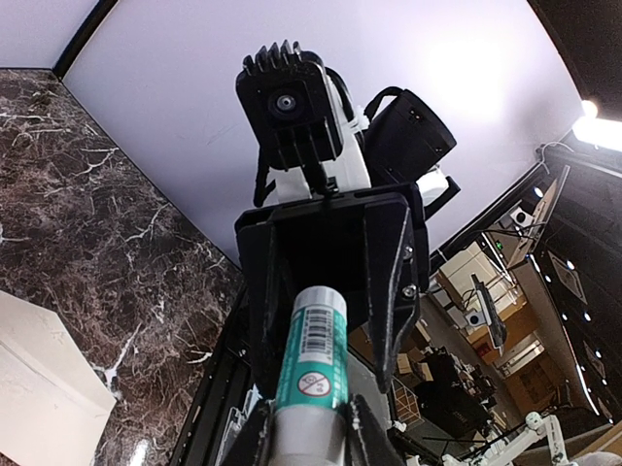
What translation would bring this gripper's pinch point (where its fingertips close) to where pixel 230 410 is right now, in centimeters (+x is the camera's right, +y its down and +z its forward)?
(-10.7, 20.1, 33.8)

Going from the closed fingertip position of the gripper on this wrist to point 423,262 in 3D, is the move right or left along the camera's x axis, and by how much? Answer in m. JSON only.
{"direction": "right", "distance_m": 0.065}

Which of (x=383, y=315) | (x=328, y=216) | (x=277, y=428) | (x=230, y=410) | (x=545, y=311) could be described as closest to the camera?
(x=277, y=428)

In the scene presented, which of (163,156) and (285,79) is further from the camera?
(163,156)

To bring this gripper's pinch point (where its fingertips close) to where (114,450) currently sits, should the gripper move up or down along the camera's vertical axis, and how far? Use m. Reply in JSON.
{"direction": "down", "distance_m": 0.174}

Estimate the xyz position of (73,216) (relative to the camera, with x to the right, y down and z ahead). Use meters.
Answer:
(-0.351, -0.027, 0.428)

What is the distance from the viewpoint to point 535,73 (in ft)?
1.93

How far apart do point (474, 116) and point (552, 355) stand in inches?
193.00

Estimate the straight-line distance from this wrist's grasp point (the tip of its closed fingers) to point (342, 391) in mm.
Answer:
11

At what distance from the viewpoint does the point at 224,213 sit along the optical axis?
0.75m

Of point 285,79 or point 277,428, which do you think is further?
point 285,79

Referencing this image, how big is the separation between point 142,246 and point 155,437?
32.0 cm

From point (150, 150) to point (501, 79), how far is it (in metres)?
0.83

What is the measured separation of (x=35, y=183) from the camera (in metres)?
0.39

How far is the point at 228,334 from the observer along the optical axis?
0.55 metres

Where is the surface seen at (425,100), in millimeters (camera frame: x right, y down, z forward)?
(263, -288, 645)

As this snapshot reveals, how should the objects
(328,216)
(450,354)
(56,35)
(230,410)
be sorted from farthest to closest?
(450,354), (56,35), (230,410), (328,216)

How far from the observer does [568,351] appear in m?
3.61

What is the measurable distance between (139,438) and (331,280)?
12.07 inches

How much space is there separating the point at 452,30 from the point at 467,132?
0.23 meters

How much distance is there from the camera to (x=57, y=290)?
33.3 centimetres

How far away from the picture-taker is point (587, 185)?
2.74m

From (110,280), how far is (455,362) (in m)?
3.66

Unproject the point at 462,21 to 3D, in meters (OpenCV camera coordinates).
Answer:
(0.349, -0.465, 0.570)

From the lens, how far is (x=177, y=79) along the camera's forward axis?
0.66m

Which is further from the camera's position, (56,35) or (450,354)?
(450,354)

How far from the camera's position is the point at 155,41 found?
63.1 cm
